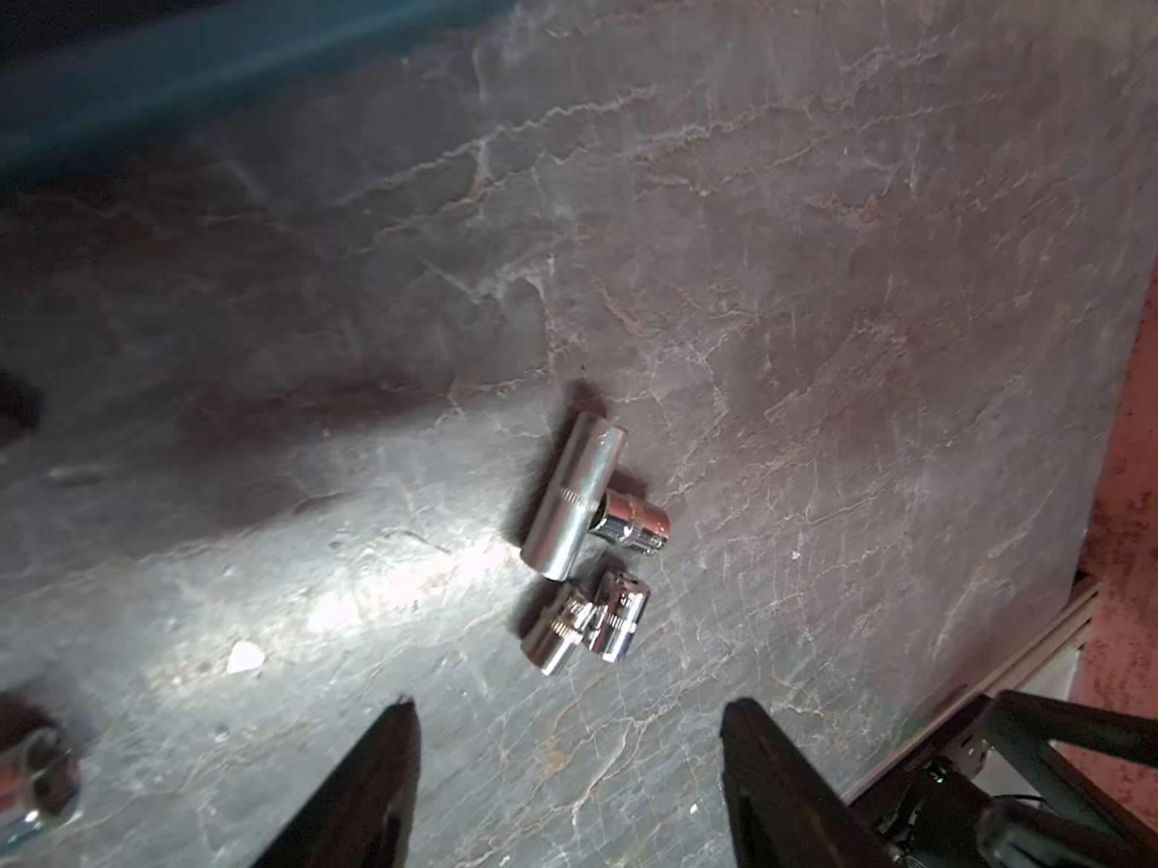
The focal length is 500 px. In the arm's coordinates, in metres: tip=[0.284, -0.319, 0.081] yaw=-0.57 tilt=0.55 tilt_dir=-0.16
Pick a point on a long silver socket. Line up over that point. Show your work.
Long silver socket: pixel (593, 443)
Spot straight below the gripper: (459, 565)
Offset right in the image ≈ 0.039 m
Offset up in the image ≈ 0.035 m
Image right, in the arm's axes = (cos(yaw), sin(yaw)) = (cos(-0.57), sin(-0.57)) = (0.842, -0.540)
Image up, in the arm's axes = (-sin(yaw), cos(yaw)) = (0.540, 0.842)
Move = offset right * image right + offset up * image up = 0.039 * (0.842, -0.540) + 0.035 * (0.540, 0.842) = (0.052, 0.008) m
Goal = tip + move = (0.284, -0.319) + (0.052, 0.008) = (0.336, -0.311) m
Distance to move = sqrt(0.052^2 + 0.008^2) = 0.053 m
Lined up before moving (within 0.02 m)? 0.053 >= 0.02, so no
